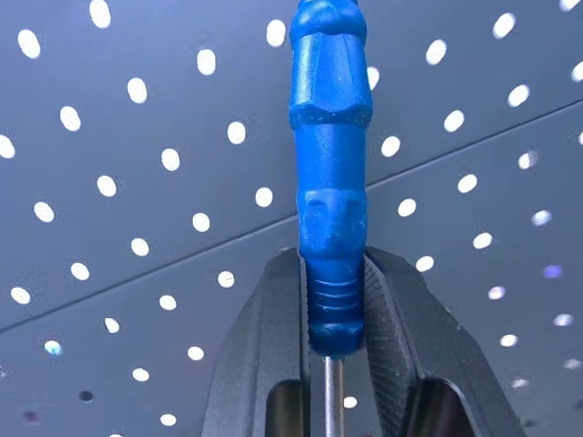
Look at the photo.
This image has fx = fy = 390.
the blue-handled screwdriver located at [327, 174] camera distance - 86 mm.
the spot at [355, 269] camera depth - 89 mm.
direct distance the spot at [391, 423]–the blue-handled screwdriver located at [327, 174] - 51 mm.
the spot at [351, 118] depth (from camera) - 85 mm.
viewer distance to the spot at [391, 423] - 68 mm.
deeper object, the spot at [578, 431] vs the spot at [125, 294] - The spot at [578, 431].
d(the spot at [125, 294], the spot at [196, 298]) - 27 mm.
